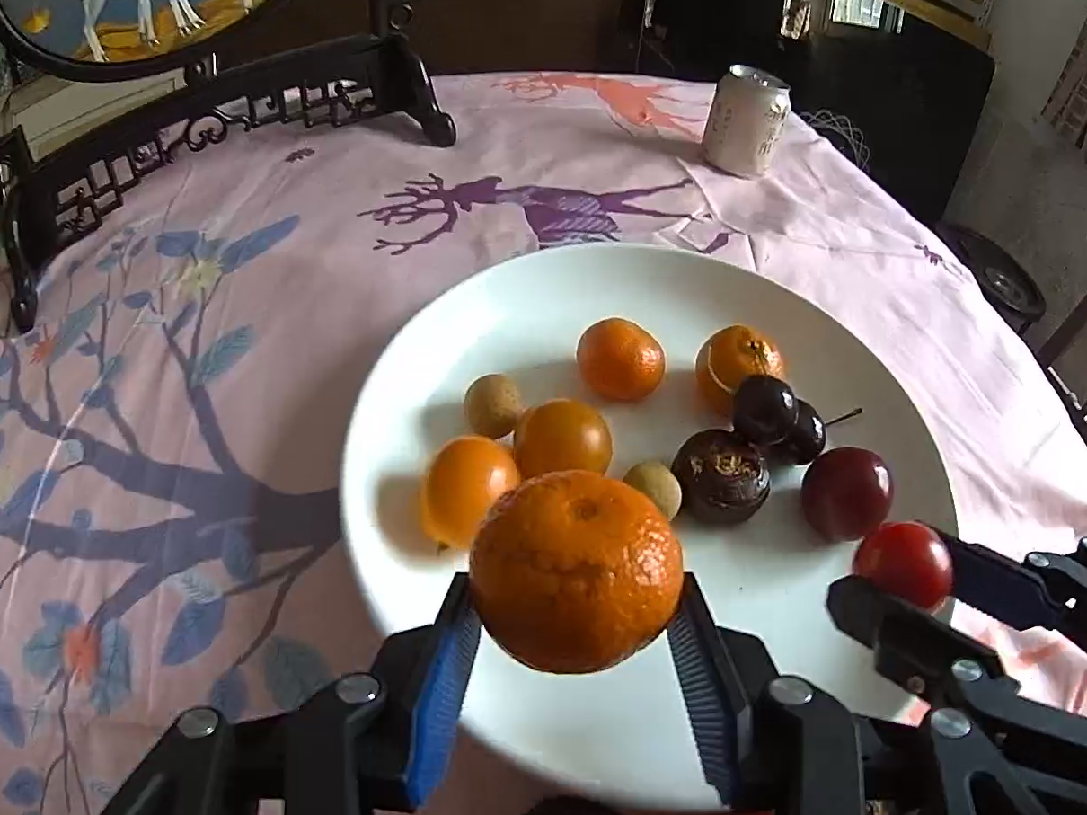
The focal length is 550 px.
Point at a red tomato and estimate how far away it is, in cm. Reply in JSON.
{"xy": [903, 557], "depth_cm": 12.7}
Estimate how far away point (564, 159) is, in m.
0.392
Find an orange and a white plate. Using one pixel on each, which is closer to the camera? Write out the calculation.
Orange: at (573, 557), depth ~ 9.9 cm
White plate: at (614, 736), depth ~ 15.9 cm
Depths: 9.9 < 15.9
Answer: orange
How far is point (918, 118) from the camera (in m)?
1.061
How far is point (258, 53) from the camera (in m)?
0.756
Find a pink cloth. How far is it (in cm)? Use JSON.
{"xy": [104, 545], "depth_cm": 17.8}
